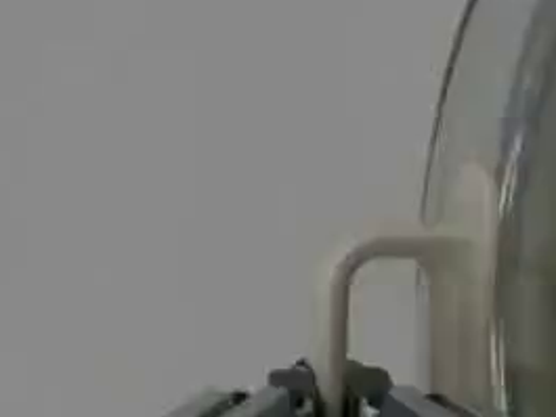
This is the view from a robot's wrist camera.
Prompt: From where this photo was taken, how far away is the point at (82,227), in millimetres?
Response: It's 520 mm away.

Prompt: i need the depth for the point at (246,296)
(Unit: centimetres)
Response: About 51.8 cm.

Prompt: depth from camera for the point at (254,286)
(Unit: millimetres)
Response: It's roughly 518 mm from the lens.

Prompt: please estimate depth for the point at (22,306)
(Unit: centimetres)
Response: 52.4 cm, roughly.

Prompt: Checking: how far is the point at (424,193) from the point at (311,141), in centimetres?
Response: 9.3 cm

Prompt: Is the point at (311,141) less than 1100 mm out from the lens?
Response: yes

